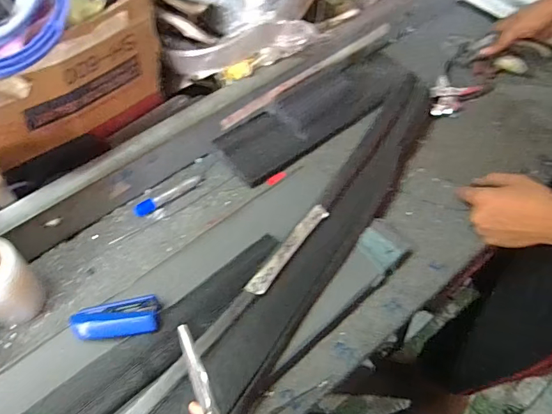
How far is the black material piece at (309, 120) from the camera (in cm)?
73.5
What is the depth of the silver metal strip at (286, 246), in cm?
55.3
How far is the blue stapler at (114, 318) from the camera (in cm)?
52.6
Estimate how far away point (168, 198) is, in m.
0.66
